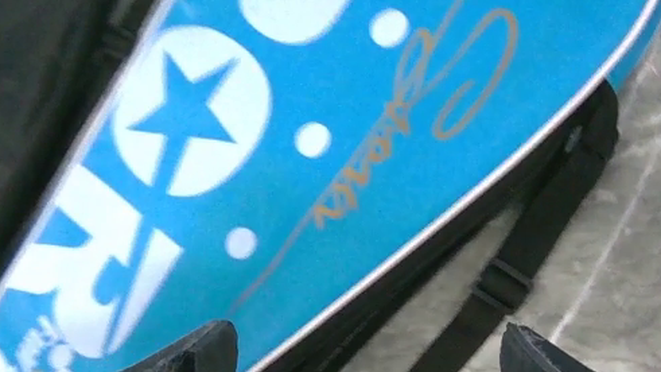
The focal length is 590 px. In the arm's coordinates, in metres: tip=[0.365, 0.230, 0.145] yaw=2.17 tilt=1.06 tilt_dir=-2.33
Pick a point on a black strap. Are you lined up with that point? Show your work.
Black strap: at (501, 290)
Spot straight below the gripper: (479, 346)
Error right in the image ≈ 0.010 m
Error up in the image ≈ 0.026 m
Image right, in the arm's axes = (cos(yaw), sin(yaw)) = (cos(2.17), sin(2.17)) = (-0.564, 0.826)
Image up, in the arm's axes = (-sin(yaw), cos(yaw)) = (-0.826, -0.564)
Move = error right × image right + error up × image up = 0.010 × (-0.564, 0.826) + 0.026 × (-0.826, -0.564) = (-0.027, -0.006) m
Target = tip + move = (0.365, 0.230) + (-0.027, -0.006) = (0.338, 0.224) m
Distance to move = √((-0.027)² + (-0.006)²) = 0.028 m
Lined up (within 0.02 m)? 0.028 ≥ 0.02, so no
